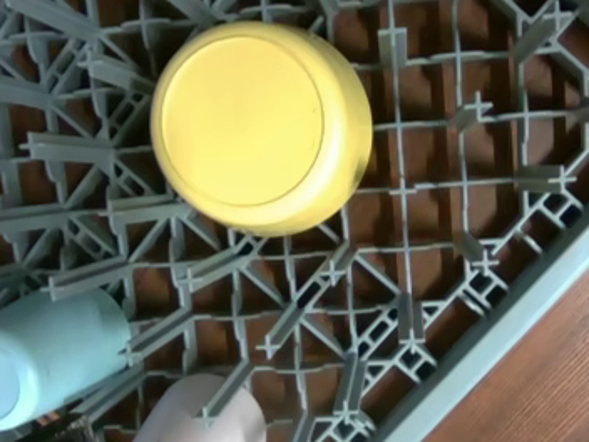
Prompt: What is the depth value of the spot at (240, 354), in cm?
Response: 37.1 centimeters

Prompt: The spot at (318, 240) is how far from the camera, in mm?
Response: 347 millimeters

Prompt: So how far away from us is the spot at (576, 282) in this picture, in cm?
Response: 33.3 centimeters

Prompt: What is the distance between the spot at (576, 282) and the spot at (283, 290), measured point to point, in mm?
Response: 191 millimeters

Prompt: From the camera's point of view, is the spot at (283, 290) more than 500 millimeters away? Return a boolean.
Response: false

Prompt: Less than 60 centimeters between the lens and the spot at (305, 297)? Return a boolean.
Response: true

